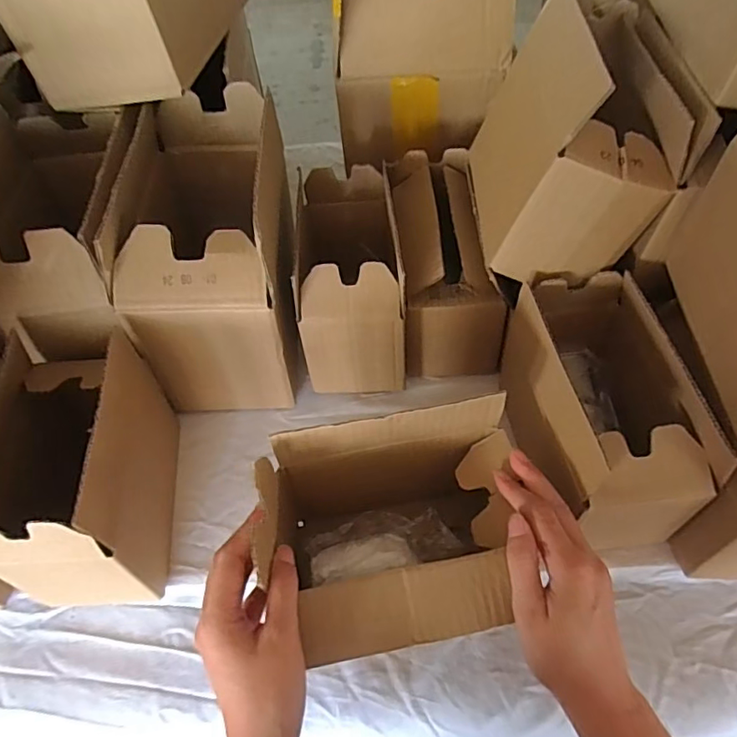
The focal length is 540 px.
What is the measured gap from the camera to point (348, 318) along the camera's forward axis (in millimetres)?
483

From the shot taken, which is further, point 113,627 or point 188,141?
point 188,141

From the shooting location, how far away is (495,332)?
0.52 m

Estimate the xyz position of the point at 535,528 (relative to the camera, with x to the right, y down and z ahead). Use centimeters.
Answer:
(10.9, 10.5, 35.2)

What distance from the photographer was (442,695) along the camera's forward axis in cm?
41.4

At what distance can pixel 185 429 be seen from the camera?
0.56 meters

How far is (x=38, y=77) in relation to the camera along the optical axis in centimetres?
48.3

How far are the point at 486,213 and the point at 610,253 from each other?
11.3 cm

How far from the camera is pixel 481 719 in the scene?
0.41 meters

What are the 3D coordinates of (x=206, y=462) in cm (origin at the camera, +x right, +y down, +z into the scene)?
(-16.3, 9.5, 54.1)

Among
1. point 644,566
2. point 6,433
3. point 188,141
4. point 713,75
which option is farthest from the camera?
point 188,141

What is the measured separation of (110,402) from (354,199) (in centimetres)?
32.6

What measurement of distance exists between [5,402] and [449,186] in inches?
17.12

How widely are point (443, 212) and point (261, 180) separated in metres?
0.18

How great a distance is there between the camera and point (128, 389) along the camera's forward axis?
0.43 m

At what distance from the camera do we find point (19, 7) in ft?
1.45

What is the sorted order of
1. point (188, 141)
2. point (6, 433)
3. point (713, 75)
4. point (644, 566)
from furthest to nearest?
point (188, 141) → point (644, 566) → point (6, 433) → point (713, 75)

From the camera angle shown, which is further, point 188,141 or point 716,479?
point 188,141

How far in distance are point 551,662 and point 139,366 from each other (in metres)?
0.38

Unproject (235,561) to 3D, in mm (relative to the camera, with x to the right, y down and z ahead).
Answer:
(-84, 121, 337)

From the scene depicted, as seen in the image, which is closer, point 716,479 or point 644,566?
point 716,479

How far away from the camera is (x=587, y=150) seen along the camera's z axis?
36.9 centimetres

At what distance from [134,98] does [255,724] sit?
1.683 feet
